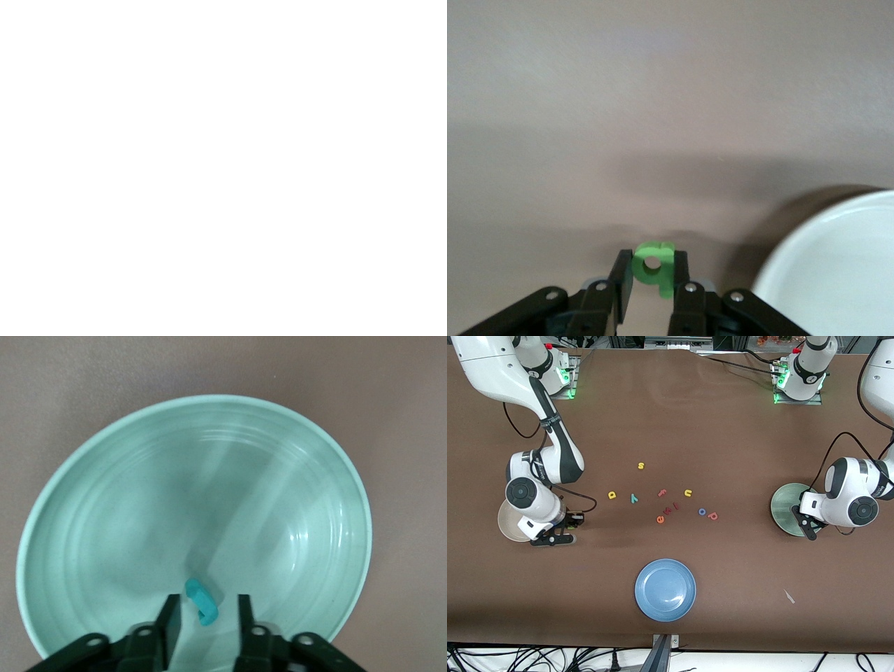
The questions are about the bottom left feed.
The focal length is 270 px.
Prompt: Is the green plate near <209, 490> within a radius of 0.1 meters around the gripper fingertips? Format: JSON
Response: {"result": true}

